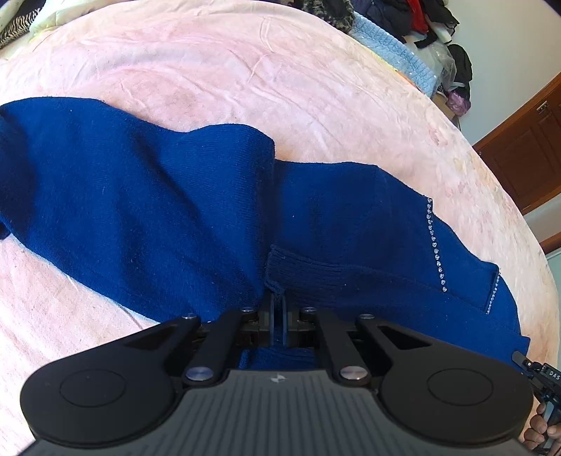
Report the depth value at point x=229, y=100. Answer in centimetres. 20.9 centimetres
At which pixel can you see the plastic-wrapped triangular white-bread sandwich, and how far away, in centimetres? I can't find the plastic-wrapped triangular white-bread sandwich in this picture.
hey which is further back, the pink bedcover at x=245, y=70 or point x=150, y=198 the pink bedcover at x=245, y=70
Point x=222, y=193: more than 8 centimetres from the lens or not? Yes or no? yes
